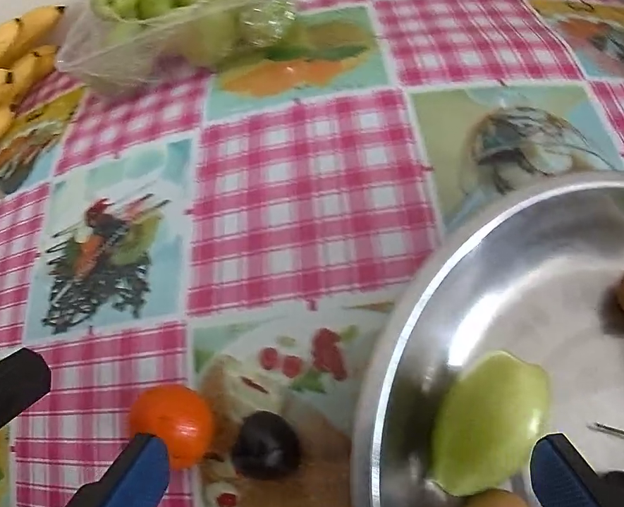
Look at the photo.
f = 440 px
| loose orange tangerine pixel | (172,425) |
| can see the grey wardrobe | No. |
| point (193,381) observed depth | 0.19 m. |
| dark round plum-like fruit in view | Yes. |
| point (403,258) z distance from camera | 0.19 m. |
